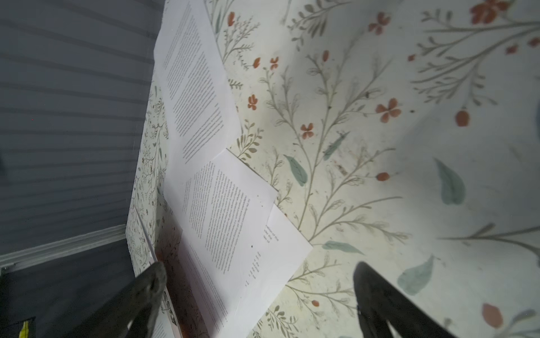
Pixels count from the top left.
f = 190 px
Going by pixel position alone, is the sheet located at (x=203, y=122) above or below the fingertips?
above
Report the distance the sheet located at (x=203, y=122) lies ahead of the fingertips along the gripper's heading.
236mm
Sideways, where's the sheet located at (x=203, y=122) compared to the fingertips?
left by 86mm
